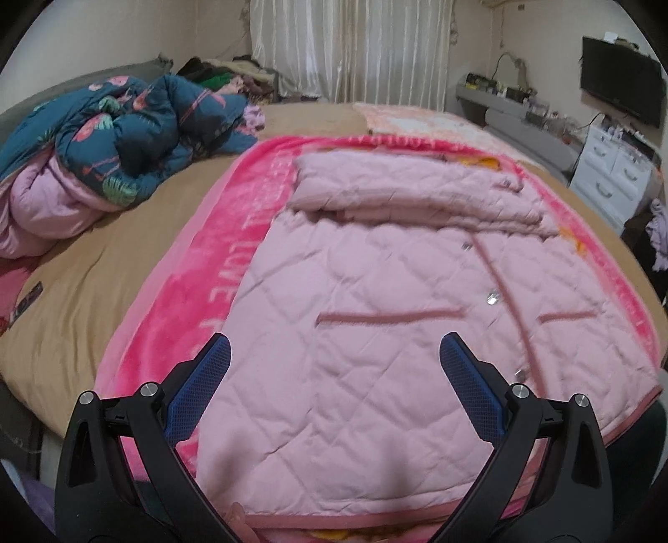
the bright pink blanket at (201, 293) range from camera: 29 cm.
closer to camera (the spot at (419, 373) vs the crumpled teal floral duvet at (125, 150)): The spot at (419, 373).
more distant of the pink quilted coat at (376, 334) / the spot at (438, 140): The spot at (438, 140).
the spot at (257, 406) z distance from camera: 17 cm.
